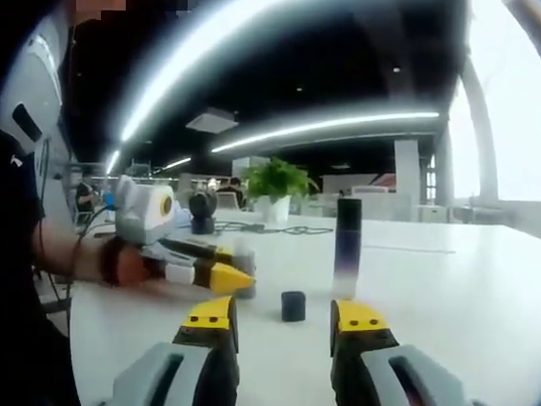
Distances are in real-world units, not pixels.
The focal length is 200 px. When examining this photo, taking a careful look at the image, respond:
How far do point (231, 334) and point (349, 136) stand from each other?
5.015 metres

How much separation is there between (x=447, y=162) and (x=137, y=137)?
732.0 cm

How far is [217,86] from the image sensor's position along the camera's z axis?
2.793 metres

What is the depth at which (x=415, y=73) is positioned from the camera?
188.1 centimetres

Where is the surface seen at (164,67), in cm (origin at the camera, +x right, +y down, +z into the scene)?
(-156.8, -190.4, 209.1)

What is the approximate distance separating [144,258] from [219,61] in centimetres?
288.0

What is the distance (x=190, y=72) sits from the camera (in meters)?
2.369

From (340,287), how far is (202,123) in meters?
4.226

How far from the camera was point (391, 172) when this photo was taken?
4.333 metres

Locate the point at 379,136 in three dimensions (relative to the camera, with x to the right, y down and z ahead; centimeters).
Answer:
(255.6, -159.9, 411.4)

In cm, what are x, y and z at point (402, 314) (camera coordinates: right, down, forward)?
(13.6, 11.9, 15.6)

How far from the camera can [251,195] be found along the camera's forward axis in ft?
3.189

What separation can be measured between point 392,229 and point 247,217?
0.743 m

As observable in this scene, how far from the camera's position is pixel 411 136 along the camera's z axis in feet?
12.720

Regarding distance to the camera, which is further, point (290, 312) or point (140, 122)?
point (140, 122)

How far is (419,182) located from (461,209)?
3.071 meters

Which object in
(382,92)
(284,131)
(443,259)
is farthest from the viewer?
(284,131)

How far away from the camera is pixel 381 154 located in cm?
450.5

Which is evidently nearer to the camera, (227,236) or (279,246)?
(279,246)

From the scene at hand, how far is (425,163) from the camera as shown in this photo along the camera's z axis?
13.570 feet

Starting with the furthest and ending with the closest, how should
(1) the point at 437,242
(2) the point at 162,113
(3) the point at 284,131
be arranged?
(3) the point at 284,131 > (2) the point at 162,113 > (1) the point at 437,242

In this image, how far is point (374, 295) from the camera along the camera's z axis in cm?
20.9
